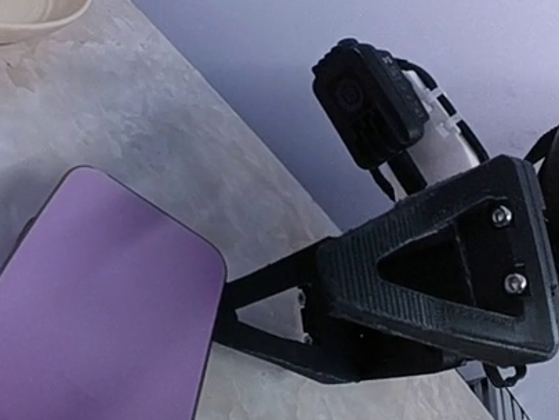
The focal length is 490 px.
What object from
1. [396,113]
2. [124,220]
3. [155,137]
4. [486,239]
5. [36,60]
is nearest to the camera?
[486,239]

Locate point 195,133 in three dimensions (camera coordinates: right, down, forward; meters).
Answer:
(-0.055, -0.051, 0.315)

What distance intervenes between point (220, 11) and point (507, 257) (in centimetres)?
38.4

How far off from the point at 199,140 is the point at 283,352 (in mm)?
164

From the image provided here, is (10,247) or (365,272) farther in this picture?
(10,247)

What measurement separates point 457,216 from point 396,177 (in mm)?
76

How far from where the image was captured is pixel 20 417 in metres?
0.098

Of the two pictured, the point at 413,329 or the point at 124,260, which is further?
the point at 124,260

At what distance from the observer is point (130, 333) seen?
0.452 ft

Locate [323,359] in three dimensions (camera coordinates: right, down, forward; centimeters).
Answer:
(2.0, 6.5, 20.7)

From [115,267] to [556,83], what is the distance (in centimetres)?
40.1

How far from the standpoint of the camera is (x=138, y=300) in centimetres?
14.8

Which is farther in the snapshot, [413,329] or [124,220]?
[124,220]

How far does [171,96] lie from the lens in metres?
0.323

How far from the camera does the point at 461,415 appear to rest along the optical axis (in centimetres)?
36.9

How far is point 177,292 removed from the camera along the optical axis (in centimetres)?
16.2

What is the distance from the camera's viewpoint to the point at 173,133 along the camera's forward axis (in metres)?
0.295

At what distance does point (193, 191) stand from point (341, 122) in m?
0.101

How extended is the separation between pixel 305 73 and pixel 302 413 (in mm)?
312

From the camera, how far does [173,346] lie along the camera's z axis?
0.146m

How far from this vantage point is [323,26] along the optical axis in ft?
1.379

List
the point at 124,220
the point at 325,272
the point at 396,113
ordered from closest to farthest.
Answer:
1. the point at 325,272
2. the point at 124,220
3. the point at 396,113

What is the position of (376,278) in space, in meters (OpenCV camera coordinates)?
(0.024, 0.017, 0.119)
